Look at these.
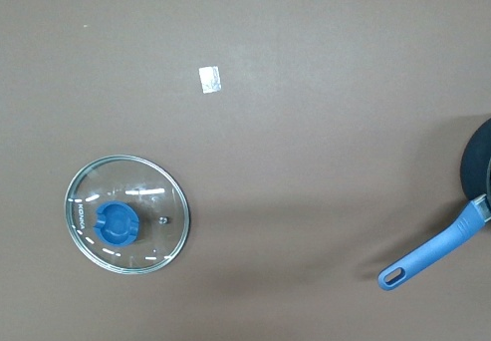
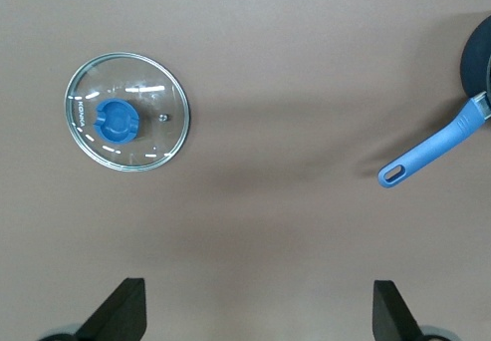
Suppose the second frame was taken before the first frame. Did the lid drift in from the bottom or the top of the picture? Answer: The top.
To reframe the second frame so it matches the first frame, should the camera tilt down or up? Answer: Up.
